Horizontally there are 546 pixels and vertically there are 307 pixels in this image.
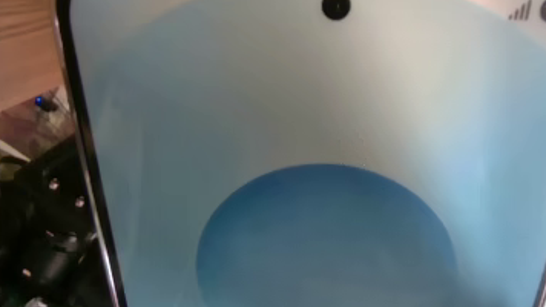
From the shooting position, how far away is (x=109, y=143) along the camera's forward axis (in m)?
0.074

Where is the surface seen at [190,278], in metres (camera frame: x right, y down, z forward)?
(-0.013, 0.020, 0.081)

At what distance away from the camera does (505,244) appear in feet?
0.231

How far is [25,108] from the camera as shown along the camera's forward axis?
2377 millimetres

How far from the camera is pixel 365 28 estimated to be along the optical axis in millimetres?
62

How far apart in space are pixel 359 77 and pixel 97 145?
39mm

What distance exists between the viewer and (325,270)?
7.7 cm

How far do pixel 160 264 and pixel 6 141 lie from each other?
251.7 centimetres

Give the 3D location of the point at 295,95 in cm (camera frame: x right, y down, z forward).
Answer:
(0.3, -0.7, 6.7)

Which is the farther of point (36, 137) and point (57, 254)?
point (36, 137)

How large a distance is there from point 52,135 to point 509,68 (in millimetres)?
2549

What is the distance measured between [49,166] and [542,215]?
35.1 centimetres

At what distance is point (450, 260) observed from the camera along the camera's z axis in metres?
0.073

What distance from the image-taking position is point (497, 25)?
60 mm

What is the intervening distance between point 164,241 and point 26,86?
0.737 metres

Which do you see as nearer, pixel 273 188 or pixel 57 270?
pixel 273 188

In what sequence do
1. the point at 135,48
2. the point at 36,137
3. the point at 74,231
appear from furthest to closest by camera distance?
the point at 36,137 → the point at 74,231 → the point at 135,48

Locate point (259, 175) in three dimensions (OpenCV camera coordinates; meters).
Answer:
(-0.002, 0.003, 0.072)

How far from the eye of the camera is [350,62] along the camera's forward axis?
6.4 centimetres

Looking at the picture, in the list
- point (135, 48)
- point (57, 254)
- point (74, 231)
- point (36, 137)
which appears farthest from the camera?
point (36, 137)

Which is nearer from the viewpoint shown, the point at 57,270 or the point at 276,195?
the point at 276,195

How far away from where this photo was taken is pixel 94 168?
0.076 metres

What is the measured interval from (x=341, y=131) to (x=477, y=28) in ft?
0.070
